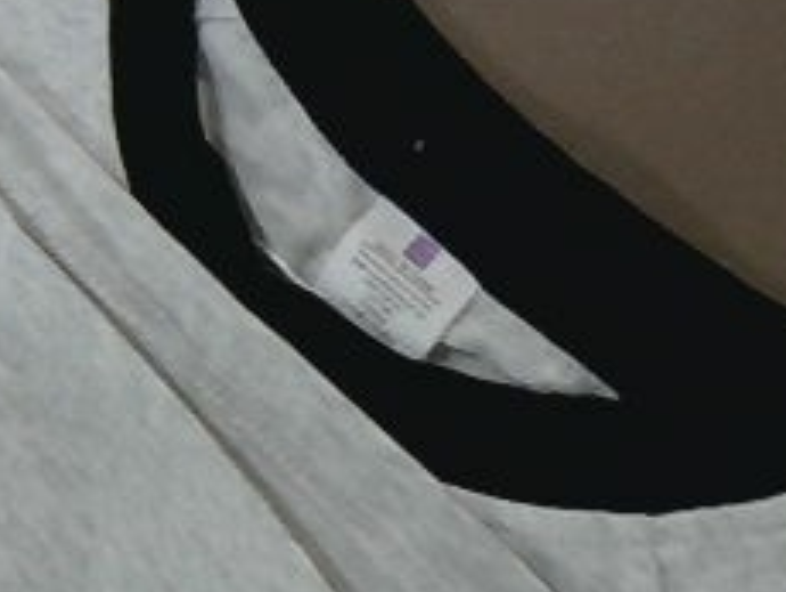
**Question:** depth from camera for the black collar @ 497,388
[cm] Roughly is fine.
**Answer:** 29 centimetres

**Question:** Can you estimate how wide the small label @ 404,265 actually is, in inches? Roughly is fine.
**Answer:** 1 inch

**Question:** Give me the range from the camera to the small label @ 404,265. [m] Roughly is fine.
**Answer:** 0.29 metres

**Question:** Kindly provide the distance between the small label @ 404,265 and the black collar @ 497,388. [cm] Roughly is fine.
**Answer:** 3 centimetres

